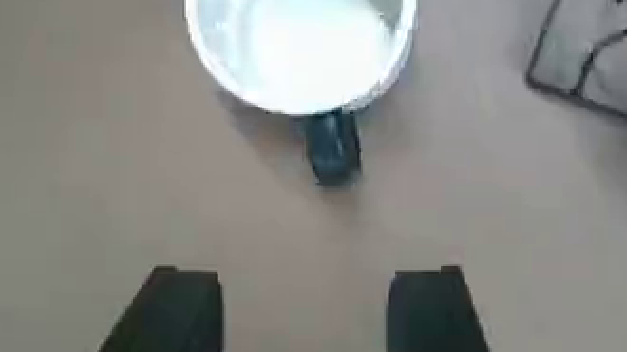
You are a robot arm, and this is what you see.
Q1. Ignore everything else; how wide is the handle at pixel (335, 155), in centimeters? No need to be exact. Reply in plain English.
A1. The handle at pixel (335, 155) measures 2 cm across.

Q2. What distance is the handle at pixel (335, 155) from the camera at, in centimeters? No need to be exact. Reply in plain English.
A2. The handle at pixel (335, 155) is at a depth of 30 cm.

